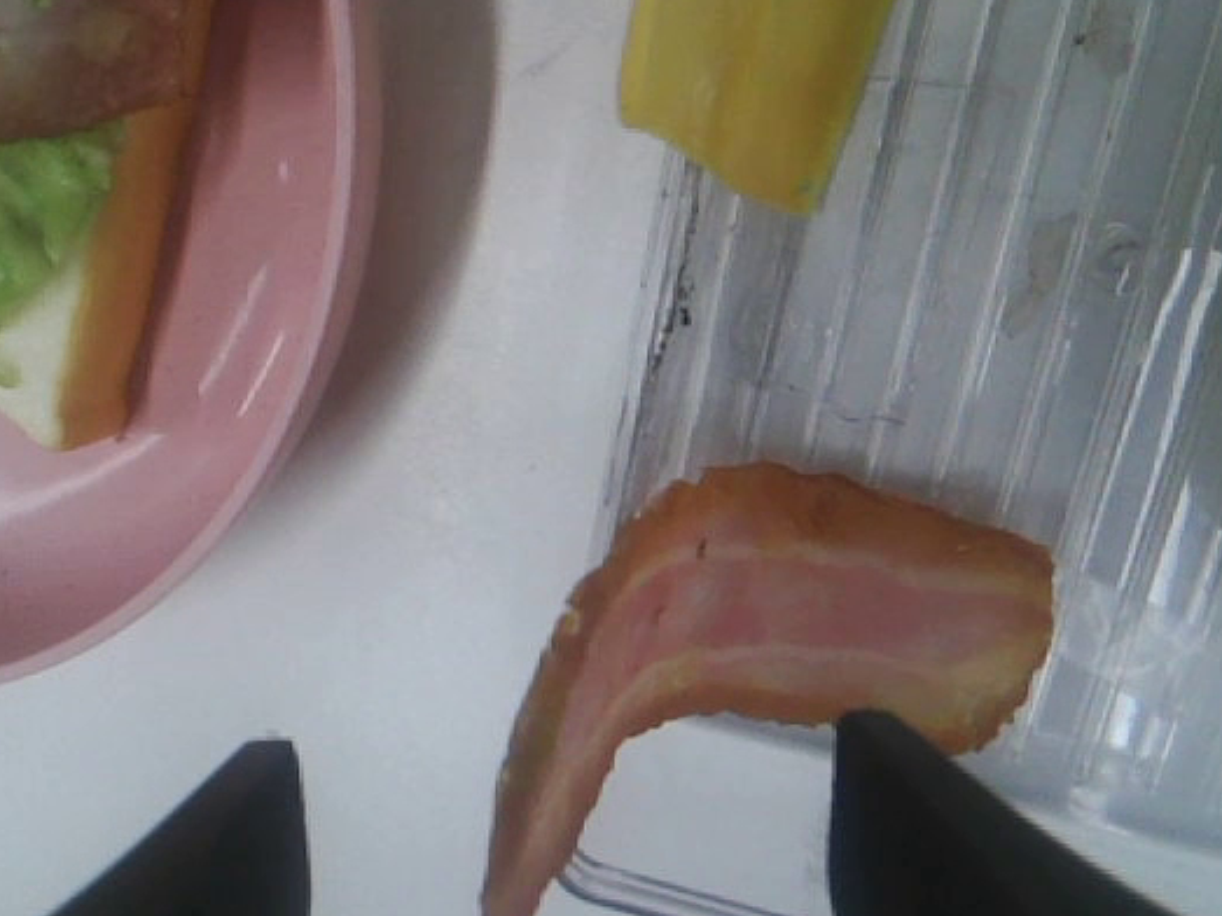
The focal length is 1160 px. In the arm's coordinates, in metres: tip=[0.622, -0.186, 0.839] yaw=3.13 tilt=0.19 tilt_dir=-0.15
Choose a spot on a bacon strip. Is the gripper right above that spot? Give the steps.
Bacon strip: at (772, 594)
Going straight down, the gripper lands at: (579, 699)
Gap right in the picture ≈ 0.025 m
Gap up in the picture ≈ -0.008 m (measured in the arm's xy plane; from this camera angle, the point appears above the landing spot)
Picture right, in the arm's axes = (cos(yaw), sin(yaw)) = (cos(3.13), sin(3.13)) = (-1.000, 0.012)
Picture up, in the arm's axes = (-sin(yaw), cos(yaw)) = (-0.012, -1.000)
Move = gap right · picture right + gap up · picture up = 0.025 · (-1.000, 0.012) + (-0.008) · (-0.012, -1.000) = (-0.025, 0.008) m
Target = tip + move = (0.622, -0.186) + (-0.025, 0.008) = (0.597, -0.178) m
Length of the move = √((-0.025)² + 0.008²) = 0.026 m
Lined up (within 0.02 m)? 0.026 ≥ 0.02, so no
